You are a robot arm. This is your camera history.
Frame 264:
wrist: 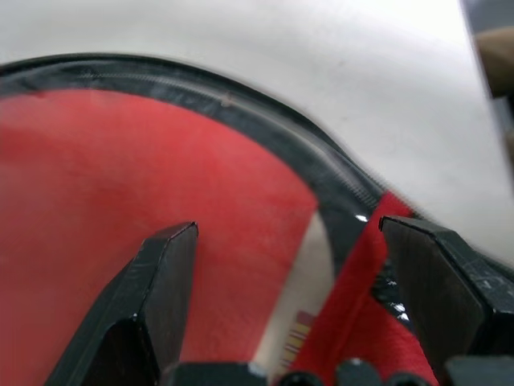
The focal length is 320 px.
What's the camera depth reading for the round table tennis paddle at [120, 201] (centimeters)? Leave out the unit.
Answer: 11.3
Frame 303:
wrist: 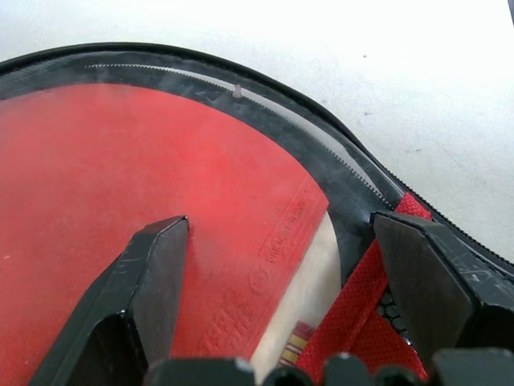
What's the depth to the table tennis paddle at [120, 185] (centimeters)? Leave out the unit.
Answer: 11.4
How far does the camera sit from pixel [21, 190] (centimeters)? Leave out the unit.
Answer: 10.9
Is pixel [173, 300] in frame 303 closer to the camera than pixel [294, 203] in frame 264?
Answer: yes
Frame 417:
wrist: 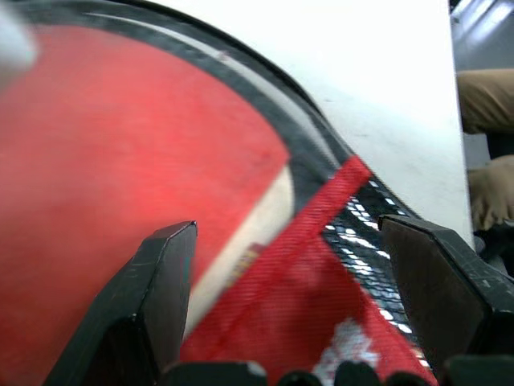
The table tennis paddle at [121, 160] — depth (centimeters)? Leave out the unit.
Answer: 10.8
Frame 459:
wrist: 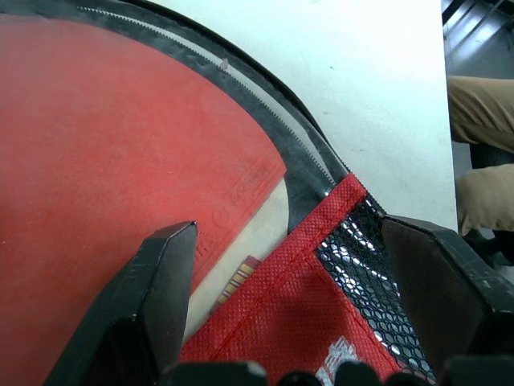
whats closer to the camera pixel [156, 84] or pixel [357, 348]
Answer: pixel [357, 348]
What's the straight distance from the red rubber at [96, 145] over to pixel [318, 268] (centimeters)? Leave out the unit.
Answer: 9.2
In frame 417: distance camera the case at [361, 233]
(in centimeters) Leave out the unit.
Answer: 12.1
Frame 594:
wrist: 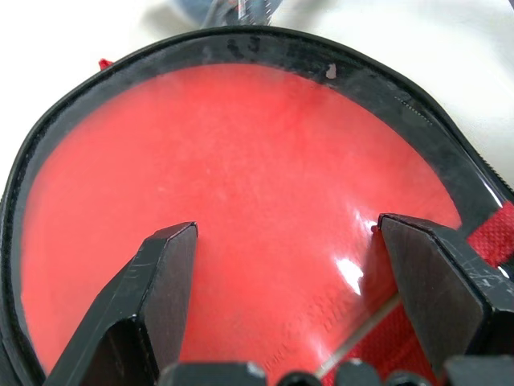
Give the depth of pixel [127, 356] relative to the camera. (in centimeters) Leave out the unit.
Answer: 6.1
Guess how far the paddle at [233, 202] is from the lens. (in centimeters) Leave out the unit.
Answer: 12.1
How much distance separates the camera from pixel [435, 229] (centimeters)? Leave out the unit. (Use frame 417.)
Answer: 7.9
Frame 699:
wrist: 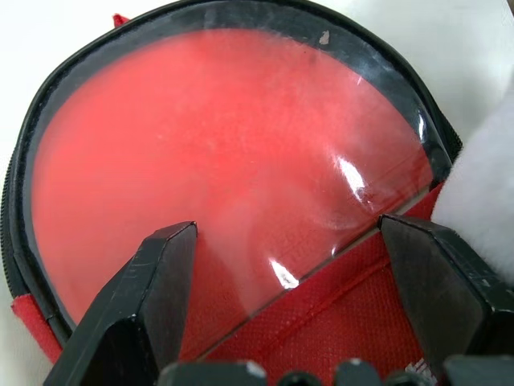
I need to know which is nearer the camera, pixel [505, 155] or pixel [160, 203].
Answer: pixel [505, 155]
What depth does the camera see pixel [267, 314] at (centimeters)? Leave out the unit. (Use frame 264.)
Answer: 10.5
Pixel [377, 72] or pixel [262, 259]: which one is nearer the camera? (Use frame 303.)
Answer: pixel [262, 259]
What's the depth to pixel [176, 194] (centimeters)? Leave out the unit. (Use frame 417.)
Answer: 11.0
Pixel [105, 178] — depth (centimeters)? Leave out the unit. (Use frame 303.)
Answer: 11.5
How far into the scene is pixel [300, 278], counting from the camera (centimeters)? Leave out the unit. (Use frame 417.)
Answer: 10.9
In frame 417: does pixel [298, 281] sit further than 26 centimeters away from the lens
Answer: no
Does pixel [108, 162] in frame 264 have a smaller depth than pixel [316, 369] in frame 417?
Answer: no
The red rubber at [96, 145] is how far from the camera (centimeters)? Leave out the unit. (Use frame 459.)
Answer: 11.4
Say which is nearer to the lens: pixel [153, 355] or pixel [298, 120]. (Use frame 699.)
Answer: pixel [153, 355]
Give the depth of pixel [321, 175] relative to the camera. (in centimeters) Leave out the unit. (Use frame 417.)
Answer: 12.9
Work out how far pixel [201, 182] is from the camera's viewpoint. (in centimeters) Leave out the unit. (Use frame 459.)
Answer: 12.3
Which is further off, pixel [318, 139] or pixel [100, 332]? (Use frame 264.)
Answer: pixel [318, 139]
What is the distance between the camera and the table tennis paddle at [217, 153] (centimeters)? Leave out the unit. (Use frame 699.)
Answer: 12.1
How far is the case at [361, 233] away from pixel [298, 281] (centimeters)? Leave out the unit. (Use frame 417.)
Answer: 3.3
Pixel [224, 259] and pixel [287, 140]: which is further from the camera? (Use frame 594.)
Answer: pixel [287, 140]
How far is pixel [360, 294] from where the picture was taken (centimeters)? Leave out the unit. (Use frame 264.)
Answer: 10.2
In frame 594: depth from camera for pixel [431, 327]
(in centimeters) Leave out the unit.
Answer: 7.2
